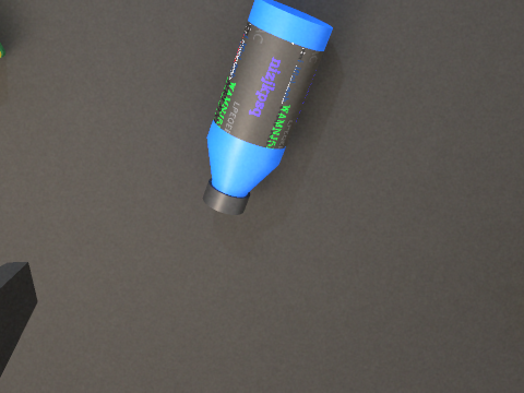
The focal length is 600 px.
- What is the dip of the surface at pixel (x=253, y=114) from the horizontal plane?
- 9 deg
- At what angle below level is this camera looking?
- 67 deg
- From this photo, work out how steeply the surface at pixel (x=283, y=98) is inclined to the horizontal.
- 23 deg
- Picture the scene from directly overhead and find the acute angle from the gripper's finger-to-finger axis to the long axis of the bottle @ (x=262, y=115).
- 68 deg
